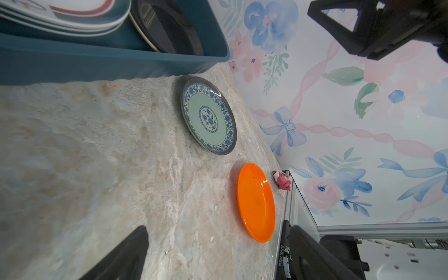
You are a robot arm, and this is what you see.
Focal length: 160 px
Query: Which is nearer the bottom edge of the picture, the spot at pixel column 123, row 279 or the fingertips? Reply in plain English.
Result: The spot at pixel column 123, row 279 is nearer the bottom of the picture than the fingertips.
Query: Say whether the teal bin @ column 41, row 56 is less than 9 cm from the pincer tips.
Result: no
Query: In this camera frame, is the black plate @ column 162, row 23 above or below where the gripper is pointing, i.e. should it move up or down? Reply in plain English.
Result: Camera frame says up.
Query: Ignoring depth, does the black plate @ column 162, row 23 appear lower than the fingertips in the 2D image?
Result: No.
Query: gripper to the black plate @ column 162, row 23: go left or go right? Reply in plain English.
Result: It's left for the black plate @ column 162, row 23.
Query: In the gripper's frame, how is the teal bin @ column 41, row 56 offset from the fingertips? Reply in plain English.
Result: You'd move 11.0 cm left, 8.9 cm up and 4.6 cm forward.
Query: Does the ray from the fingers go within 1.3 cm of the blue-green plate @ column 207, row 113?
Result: no
